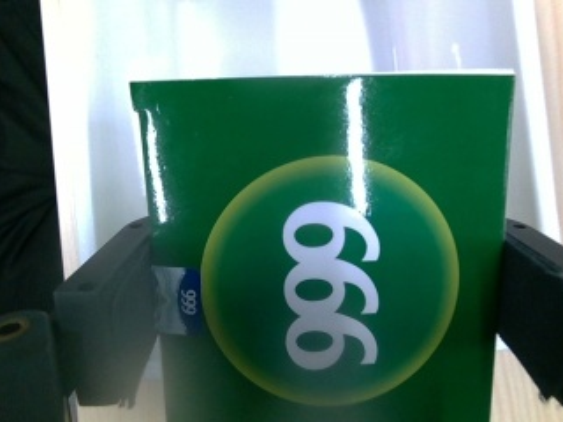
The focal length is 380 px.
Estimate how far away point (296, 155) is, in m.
0.075
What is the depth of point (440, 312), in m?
0.079
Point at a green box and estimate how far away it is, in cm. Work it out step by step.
Position in the image: (326, 178)
Edge pixels: (152, 247), (500, 247)
Apparent span = 500 - 152 = 348 px
Real span ≈ 7.3 cm
Depth = focal length · real span / apparent span = 380 · 7.3 / 348 = 8.0 cm
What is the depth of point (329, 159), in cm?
7.5
